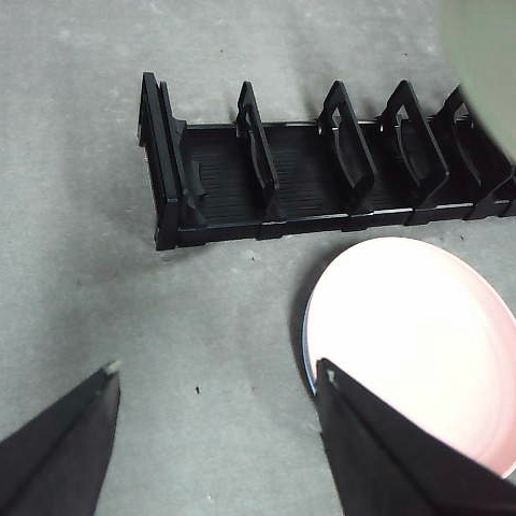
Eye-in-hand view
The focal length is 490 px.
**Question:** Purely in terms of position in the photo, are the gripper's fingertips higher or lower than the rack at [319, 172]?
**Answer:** lower

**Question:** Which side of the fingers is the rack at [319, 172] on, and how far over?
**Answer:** right by 0.095 meters

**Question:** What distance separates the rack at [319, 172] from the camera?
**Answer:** about 0.463 meters

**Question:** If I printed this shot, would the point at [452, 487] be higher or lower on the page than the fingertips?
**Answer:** lower

